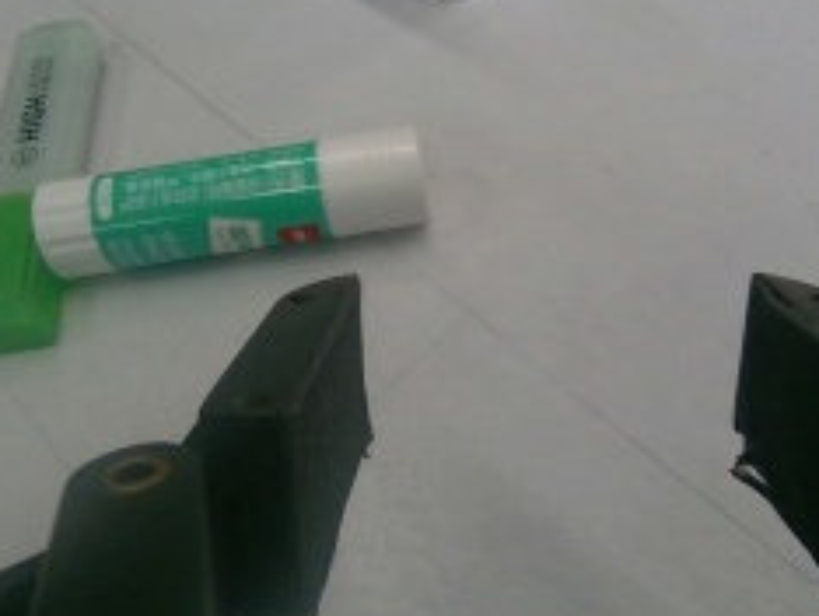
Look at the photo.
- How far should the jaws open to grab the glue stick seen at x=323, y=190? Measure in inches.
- The breadth of the glue stick seen at x=323, y=190 is about 1.0 inches.
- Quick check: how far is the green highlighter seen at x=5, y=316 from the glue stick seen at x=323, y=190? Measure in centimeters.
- The estimated distance from the glue stick seen at x=323, y=190 to the green highlighter seen at x=5, y=316 is 8.1 centimeters.
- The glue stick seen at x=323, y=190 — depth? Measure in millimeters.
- Seen from the camera, the glue stick seen at x=323, y=190 lies at a depth of 187 millimeters.
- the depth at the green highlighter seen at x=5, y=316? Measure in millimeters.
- The z-distance from the camera to the green highlighter seen at x=5, y=316 is 181 millimeters.
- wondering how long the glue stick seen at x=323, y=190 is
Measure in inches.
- Lengthwise, the glue stick seen at x=323, y=190 comes in at around 3.7 inches.
